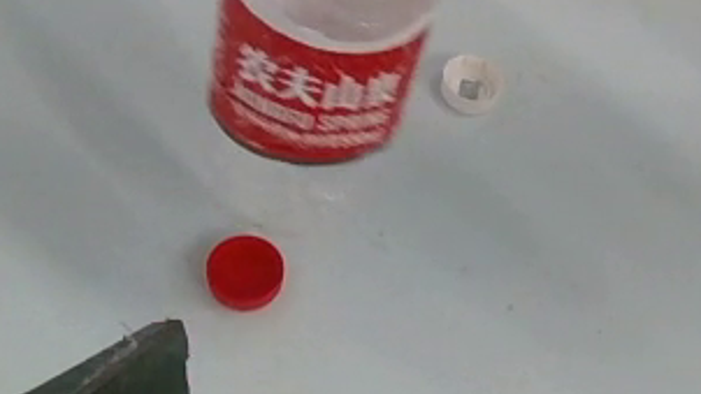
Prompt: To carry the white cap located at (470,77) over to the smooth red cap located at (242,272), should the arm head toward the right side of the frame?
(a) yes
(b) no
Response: (b) no

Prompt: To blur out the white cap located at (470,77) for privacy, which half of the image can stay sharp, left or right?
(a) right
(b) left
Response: (b) left

